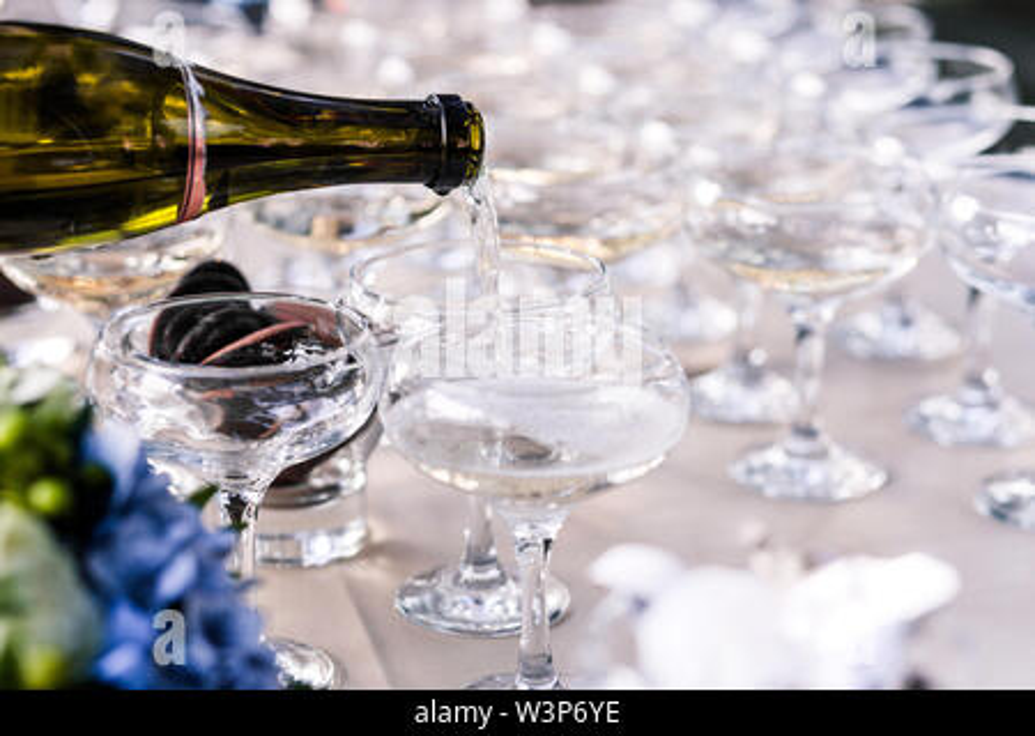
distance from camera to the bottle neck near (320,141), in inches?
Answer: ~35.2 in
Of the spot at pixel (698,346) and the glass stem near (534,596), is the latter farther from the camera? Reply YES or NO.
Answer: NO
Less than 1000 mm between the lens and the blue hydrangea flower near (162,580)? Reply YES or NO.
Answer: YES
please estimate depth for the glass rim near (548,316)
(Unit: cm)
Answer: ~79.5 cm
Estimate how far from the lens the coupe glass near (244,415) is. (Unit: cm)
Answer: ~76.4 cm
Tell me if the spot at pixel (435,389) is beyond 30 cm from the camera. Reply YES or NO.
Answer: YES
